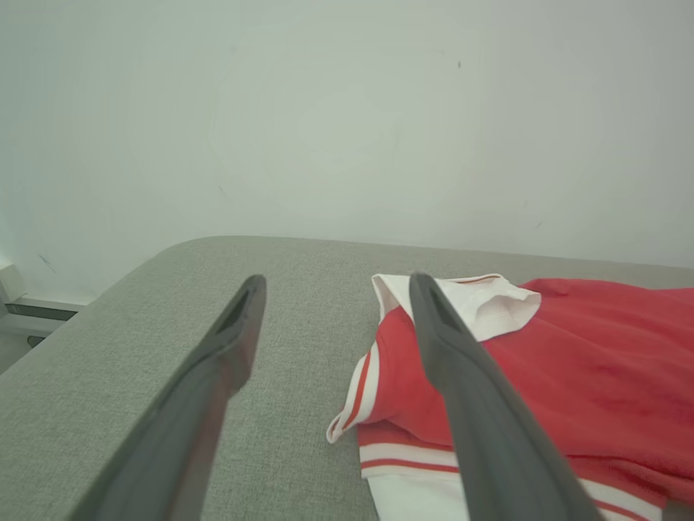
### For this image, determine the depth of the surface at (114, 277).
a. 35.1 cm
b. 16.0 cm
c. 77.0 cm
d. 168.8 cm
c

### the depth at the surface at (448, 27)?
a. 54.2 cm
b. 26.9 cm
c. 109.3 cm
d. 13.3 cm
a

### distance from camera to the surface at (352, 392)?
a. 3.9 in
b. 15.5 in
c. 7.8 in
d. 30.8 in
c

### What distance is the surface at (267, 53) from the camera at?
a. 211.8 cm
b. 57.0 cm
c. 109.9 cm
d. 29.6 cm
b

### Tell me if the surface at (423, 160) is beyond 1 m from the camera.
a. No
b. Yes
a

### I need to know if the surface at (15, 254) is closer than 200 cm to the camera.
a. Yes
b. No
a

